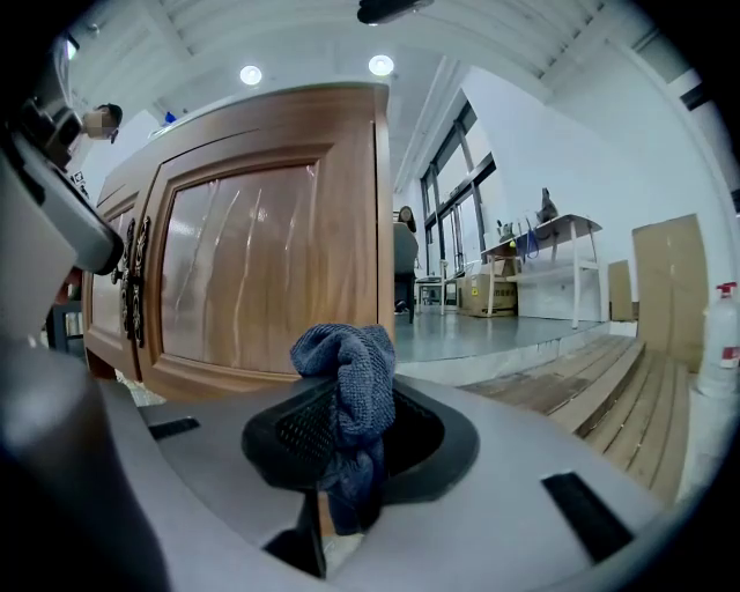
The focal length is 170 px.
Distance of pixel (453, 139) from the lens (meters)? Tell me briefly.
Roughly 3.22 m.
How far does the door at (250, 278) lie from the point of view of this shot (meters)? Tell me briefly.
Roughly 0.13 m from the viewpoint.
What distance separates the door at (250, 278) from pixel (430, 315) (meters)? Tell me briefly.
Estimated: 2.06 m.
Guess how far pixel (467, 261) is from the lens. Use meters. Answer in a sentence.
I'd estimate 3.33 m.
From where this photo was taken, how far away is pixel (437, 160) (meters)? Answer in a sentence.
That's 4.23 m.
